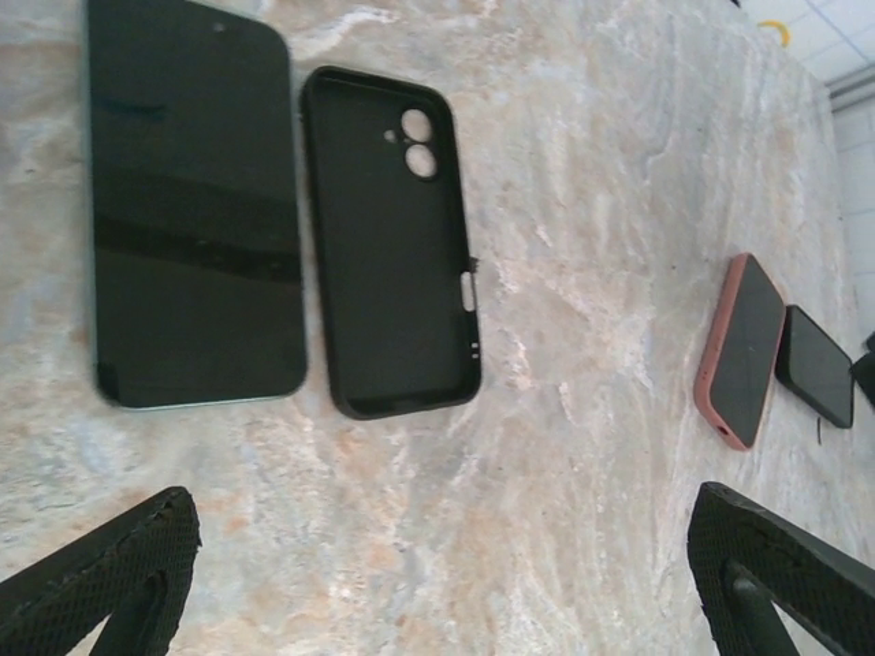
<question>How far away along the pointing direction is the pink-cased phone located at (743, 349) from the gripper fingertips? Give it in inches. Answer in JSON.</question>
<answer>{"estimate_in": 11.0}</answer>
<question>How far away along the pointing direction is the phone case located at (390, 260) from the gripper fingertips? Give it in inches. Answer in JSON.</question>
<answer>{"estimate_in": 6.2}</answer>
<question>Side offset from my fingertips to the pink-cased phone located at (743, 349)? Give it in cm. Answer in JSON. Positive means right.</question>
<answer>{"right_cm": 22.9}</answer>
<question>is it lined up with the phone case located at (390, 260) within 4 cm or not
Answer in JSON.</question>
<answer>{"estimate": true}</answer>
